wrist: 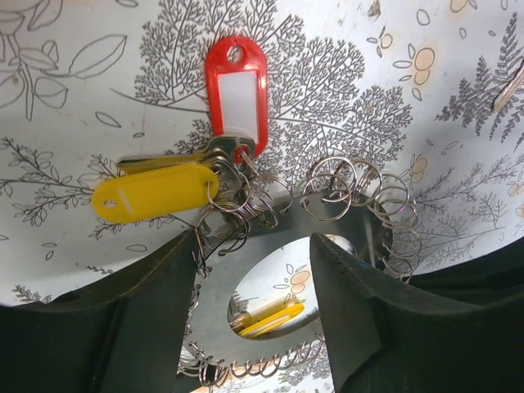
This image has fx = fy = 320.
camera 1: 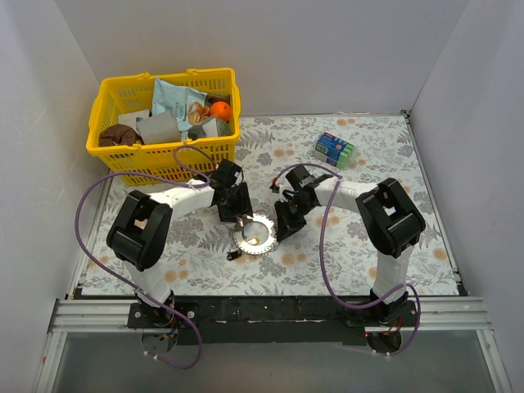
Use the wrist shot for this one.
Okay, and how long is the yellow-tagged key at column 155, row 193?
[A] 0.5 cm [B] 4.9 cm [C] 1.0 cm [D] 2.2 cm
[B] 4.9 cm
